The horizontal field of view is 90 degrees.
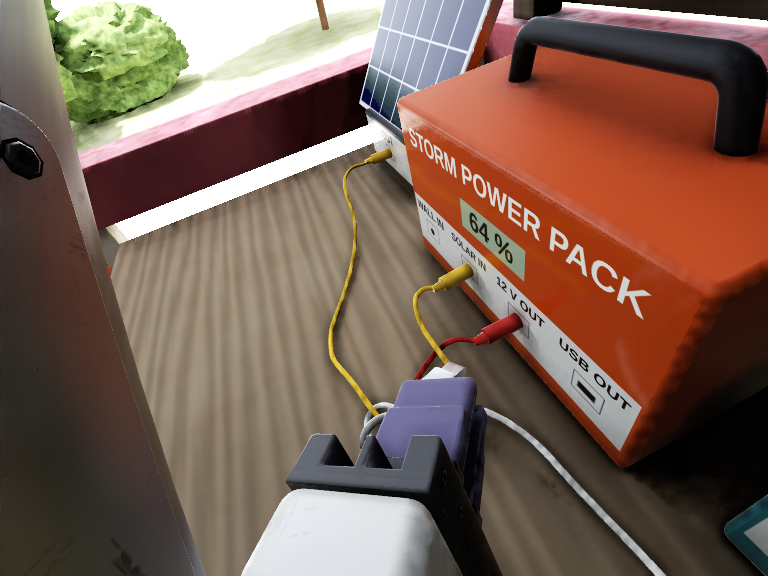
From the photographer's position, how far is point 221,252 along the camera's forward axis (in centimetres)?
51.7

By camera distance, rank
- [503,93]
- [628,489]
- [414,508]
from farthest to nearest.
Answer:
[503,93], [628,489], [414,508]

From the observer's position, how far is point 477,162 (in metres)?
0.236

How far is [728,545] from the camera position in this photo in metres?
0.203

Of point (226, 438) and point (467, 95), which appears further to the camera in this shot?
point (226, 438)

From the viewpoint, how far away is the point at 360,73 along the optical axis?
0.606m

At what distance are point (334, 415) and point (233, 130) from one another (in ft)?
1.584

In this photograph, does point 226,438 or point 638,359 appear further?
point 226,438

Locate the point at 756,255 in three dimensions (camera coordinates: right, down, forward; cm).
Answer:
(12.8, -1.1, 13.3)

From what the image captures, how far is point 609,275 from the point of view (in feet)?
0.557

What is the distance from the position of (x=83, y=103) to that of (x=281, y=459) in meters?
9.524

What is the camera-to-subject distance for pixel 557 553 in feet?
0.711

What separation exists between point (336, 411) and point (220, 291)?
0.768ft

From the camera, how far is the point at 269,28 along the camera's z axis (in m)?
11.149

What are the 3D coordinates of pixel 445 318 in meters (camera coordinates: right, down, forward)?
(0.056, 0.028, 0.352)

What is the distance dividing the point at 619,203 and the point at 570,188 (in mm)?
23

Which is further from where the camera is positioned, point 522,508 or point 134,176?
point 134,176

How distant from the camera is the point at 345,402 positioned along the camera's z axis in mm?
314

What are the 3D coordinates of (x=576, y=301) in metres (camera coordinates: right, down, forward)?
(0.101, 0.007, 0.201)

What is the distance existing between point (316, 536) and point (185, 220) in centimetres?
60.6

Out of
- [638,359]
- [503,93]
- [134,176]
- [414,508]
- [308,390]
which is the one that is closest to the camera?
[414,508]

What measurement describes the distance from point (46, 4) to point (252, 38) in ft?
16.440

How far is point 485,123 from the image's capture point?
0.249m
